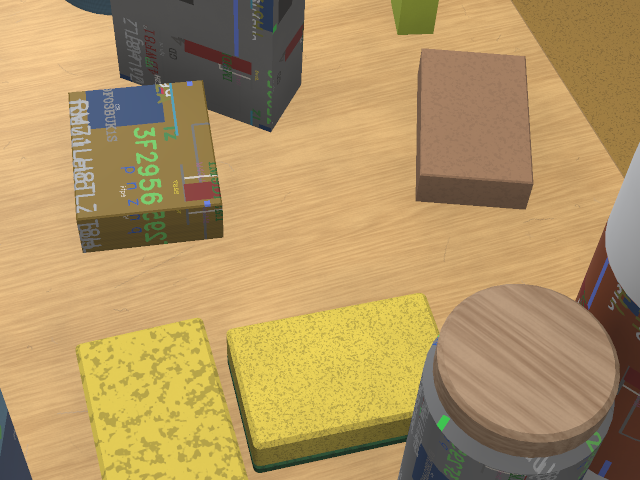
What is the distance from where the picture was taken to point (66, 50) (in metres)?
0.665

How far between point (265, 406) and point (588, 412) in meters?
0.169

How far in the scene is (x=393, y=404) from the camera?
510 millimetres

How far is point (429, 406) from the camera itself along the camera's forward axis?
1.316ft

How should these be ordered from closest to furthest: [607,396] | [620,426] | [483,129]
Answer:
1. [607,396]
2. [620,426]
3. [483,129]

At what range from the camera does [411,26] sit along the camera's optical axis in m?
0.679

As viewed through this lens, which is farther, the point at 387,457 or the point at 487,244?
the point at 487,244

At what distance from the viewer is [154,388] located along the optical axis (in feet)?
1.656

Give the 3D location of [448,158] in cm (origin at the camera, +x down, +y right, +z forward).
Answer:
(-4.2, 6.6, 60.0)

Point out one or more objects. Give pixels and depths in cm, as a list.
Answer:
- box (473, 129): 61.3 cm
- sponge (330, 379): 51.6 cm

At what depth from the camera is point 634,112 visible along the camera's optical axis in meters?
1.531

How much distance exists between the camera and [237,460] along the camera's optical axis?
486 millimetres

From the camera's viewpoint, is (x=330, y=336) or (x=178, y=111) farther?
(x=178, y=111)

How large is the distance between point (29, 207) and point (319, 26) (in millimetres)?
204

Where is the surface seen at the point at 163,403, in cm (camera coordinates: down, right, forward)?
(7.0, -6.7, 50.1)

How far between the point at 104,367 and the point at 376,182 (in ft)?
0.608

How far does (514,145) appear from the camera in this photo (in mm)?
607

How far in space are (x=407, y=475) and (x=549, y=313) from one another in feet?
0.305
